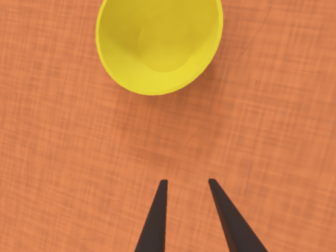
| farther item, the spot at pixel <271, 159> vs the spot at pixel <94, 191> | spot at pixel <94, 191> |
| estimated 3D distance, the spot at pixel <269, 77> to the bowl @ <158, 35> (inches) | 4.2 |
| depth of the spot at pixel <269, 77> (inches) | 6.8 |
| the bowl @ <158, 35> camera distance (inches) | 7.7 |
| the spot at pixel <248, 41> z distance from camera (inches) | 7.0 |
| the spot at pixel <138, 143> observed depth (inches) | 8.1 |
